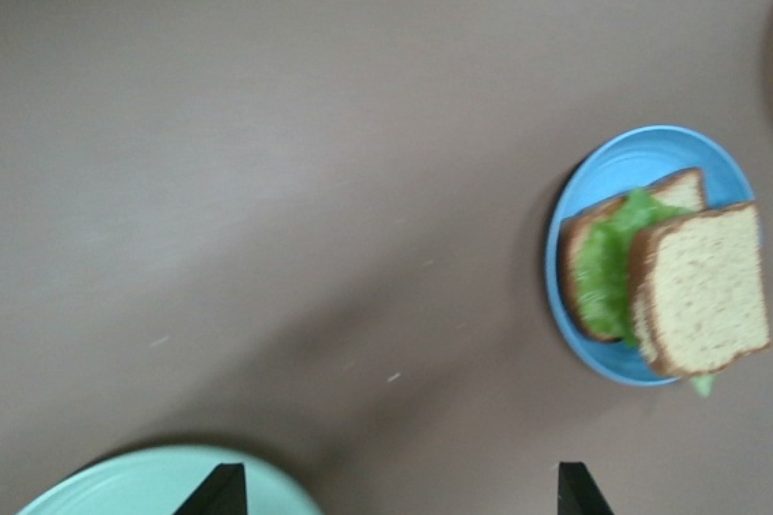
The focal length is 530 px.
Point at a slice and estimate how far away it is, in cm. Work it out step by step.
Position in the image: (698, 308)
Edge pixels: (689, 216), (706, 373)
Size in pixels = √((706 − 689)² + (373 − 216)²) = 158 px
Real size ≈ 10.9 cm
Distance = focal length × real size / size in pixels = 530 × 10.9 / 158 = 36.6 cm
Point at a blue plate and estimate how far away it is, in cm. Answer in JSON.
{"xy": [641, 157], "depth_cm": 41.5}
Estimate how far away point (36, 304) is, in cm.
30.0
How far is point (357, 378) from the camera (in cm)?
36.3
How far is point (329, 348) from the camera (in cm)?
35.5
